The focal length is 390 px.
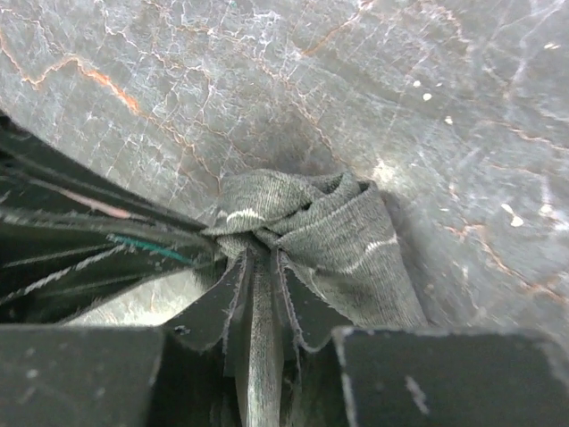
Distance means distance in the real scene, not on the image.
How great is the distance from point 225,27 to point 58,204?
5.57 inches

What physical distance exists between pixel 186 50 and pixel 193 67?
0.039 ft

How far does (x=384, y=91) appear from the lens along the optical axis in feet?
0.562

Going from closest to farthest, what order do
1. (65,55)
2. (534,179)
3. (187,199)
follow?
(534,179) < (187,199) < (65,55)

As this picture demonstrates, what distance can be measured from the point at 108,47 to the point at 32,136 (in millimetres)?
151

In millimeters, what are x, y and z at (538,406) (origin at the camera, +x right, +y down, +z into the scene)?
(20, 15, 31)

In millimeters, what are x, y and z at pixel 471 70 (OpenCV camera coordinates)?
(75, -58, 158)

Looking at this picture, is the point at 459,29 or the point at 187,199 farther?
the point at 187,199

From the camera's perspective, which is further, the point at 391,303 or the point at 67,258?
the point at 391,303

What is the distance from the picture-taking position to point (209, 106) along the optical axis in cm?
20.8

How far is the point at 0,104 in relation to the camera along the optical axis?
286mm

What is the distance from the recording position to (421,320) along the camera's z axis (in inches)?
6.09

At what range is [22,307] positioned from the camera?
0.421 feet

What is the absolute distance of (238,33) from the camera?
0.666ft

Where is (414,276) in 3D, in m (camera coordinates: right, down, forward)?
(0.054, 0.026, 0.162)

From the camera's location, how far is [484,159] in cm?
15.5

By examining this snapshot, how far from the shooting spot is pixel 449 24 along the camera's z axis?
6.39 inches

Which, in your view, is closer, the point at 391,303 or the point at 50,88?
the point at 391,303

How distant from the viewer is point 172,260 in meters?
0.147

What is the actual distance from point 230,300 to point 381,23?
0.471 feet

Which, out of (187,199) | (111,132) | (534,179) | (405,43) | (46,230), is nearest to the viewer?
(46,230)

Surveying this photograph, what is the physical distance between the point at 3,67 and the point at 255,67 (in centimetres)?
22.5

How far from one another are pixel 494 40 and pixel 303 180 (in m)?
0.093
